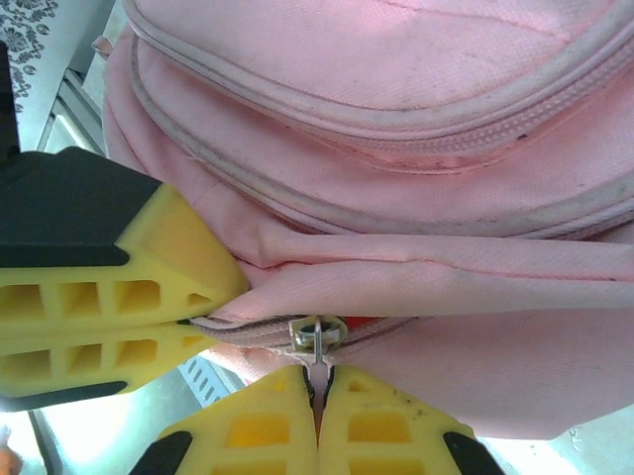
Input: Depth of the surface at (178,352) from the viewer? I need it in inches. A rough figure will do. Just the number.
Output: 4
Input: Depth to the surface at (56,270), please. I need it in inches. A rough figure will do. Just the number.
Output: 3
Input: What is the distance between the camera and the surface at (132,445)? I need it in inches. A rough figure will do. Just the number.
Output: 17
Input: Tell me how far into the scene the surface at (63,446) sits, measured from the camera. I need it in inches. A rough figure will do. Just the number.
Output: 20
Input: Work out which of the surface at (585,458) and the surface at (13,124) is closer to the camera.
Output: surface at (13,124)
Input: Determine the distance from the surface at (328,393) to the surface at (178,352). I need it in inches. A rough figure will do. Just the number.
Output: 2
